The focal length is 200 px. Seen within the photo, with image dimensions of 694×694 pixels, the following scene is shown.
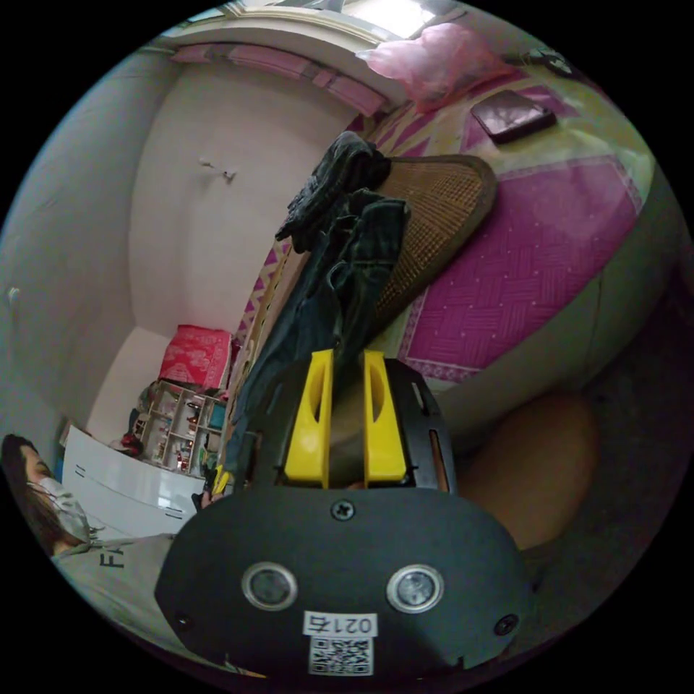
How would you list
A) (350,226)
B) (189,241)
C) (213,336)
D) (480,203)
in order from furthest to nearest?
1. (213,336)
2. (189,241)
3. (350,226)
4. (480,203)

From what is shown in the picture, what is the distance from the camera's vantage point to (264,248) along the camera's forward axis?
221.7 cm

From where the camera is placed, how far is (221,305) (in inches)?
110.26

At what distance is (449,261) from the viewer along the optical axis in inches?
7.32

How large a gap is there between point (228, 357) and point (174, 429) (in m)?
1.519

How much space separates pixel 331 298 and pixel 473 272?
0.670 feet

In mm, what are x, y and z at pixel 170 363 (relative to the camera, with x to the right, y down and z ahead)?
(-2925, 181, 2578)

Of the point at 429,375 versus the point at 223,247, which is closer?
the point at 429,375

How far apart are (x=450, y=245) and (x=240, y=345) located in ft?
12.679

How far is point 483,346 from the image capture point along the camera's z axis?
139 mm

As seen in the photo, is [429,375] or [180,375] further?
[180,375]

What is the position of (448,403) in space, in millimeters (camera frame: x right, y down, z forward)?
(83, 43, 159)

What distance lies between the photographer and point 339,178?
1.452 feet

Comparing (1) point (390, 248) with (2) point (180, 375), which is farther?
(2) point (180, 375)

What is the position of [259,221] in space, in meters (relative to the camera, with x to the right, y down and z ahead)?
(-1.038, -1.507, 1.949)

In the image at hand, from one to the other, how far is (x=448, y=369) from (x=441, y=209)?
0.652 ft

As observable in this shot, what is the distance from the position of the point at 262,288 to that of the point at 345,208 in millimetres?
2610

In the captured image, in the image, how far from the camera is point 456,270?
178 mm

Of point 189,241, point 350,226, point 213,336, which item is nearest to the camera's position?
point 350,226

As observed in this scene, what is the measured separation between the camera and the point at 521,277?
0.398ft

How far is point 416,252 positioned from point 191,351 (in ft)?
12.349

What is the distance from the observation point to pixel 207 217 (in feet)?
5.796

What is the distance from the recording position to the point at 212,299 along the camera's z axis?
8.843 ft
